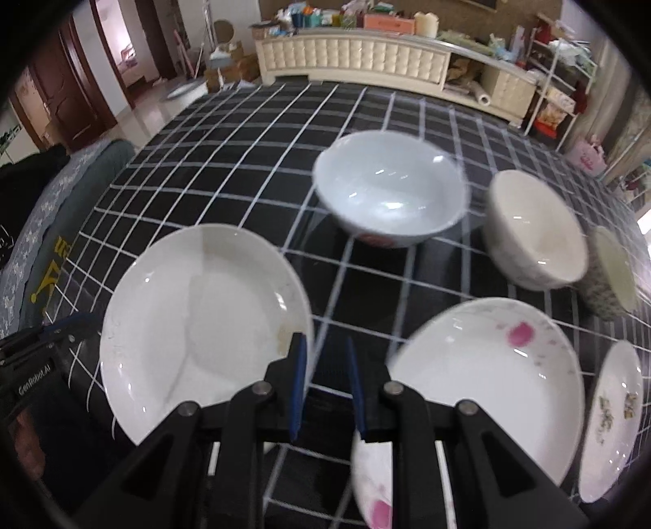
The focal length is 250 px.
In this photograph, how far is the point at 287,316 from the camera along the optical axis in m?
0.159

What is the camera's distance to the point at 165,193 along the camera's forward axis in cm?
24.9

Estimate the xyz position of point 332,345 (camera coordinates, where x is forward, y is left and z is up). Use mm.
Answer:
(168, -4, -48)

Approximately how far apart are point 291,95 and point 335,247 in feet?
1.064

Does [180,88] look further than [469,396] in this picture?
Yes

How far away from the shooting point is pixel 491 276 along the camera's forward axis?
0.184 m

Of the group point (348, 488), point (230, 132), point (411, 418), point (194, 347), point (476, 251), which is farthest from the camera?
point (230, 132)

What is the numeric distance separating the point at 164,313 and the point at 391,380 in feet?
0.597

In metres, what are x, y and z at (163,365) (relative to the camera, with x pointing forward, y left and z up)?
(0.155, 0.127, -0.070)

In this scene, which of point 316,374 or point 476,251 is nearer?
point 316,374

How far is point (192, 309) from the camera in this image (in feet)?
0.571

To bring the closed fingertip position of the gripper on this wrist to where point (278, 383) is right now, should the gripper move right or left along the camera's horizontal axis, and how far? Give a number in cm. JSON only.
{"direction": "left", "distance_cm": 1.8}

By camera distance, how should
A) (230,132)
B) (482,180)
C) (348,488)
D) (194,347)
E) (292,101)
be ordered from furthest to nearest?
(292,101) → (230,132) → (482,180) → (194,347) → (348,488)

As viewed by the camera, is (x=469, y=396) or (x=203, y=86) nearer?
(x=469, y=396)

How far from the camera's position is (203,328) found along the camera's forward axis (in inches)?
6.63

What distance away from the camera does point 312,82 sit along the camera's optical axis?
1220 mm

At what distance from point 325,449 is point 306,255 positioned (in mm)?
147

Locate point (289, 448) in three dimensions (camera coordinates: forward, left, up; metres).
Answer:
(0.136, 0.024, -0.115)

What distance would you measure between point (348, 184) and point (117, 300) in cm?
22.1

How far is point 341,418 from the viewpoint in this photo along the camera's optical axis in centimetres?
14.5

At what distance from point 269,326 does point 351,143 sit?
15.8 centimetres

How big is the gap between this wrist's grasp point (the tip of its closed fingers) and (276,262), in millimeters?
66

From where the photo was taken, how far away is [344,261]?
196 mm

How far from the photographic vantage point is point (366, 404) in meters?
0.073

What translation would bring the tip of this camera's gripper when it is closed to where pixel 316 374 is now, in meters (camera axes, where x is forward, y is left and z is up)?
(0.030, 0.007, -0.031)

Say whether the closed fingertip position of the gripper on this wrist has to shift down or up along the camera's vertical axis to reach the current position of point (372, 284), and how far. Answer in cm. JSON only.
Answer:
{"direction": "up", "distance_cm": 3.0}

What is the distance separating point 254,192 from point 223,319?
5.30 inches
